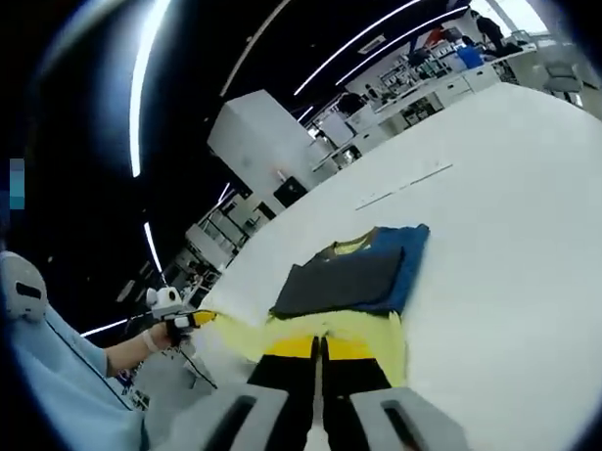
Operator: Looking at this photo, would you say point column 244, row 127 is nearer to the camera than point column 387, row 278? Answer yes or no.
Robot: no
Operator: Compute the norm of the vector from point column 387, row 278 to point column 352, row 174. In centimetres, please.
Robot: 71.6
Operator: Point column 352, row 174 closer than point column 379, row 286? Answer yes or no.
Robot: no
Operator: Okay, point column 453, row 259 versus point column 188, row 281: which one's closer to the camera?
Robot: point column 453, row 259
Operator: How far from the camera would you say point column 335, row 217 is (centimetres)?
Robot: 64.7
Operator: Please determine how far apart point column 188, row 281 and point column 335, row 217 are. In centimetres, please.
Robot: 604.5
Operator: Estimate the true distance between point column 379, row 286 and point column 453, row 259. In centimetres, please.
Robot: 10.7
